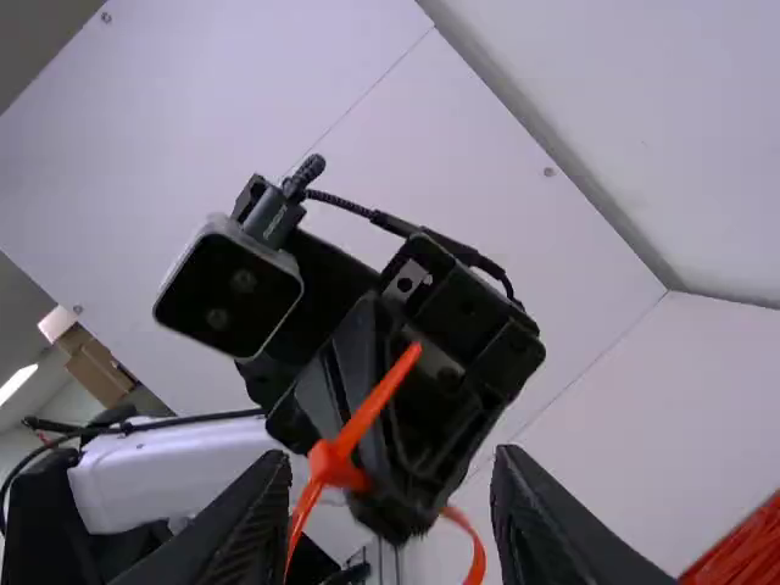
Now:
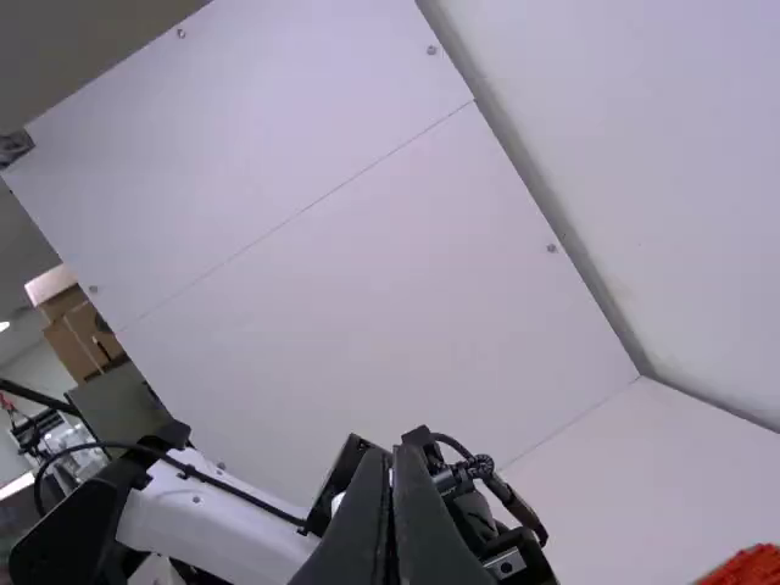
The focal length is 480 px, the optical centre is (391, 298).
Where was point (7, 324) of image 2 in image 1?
[36, 366]
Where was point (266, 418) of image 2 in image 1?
hidden
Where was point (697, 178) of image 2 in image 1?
[700, 41]
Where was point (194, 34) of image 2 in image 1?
[118, 18]
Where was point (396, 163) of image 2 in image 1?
[364, 113]
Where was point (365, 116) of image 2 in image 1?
[319, 68]
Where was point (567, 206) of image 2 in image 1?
[557, 122]
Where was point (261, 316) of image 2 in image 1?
hidden
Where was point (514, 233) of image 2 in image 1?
[505, 163]
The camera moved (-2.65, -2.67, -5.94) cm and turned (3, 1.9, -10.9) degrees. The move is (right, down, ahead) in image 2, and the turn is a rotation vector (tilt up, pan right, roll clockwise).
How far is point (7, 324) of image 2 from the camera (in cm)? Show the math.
Match in image 1: (36, 366)
Lens distortion: small
Without the rotation = (36, 366) rotated by (-3, -1.9, 10.9) degrees = (0, 321)
Parallax in x = 0 - 7 = -7 px, too small to triangulate
Depth ≈ 362.4 cm
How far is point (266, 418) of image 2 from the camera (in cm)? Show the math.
Match in image 1: hidden, so can't triangulate
Depth ≈ 87.8 cm
